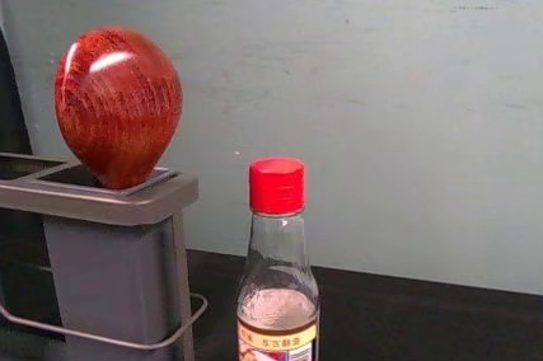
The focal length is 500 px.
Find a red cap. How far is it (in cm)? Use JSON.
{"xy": [276, 176], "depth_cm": 24.5}
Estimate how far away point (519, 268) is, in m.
0.787
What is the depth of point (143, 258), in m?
0.259
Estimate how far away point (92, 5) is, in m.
0.845
